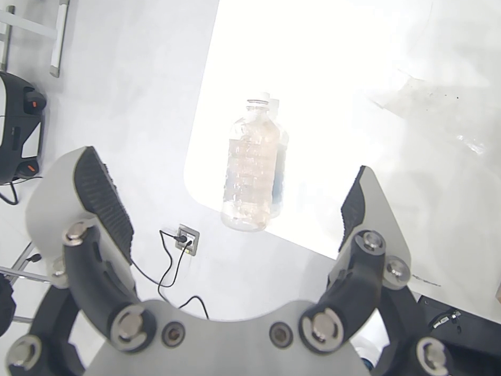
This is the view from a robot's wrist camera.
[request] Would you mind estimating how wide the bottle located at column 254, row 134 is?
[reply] roughly 6.3 cm
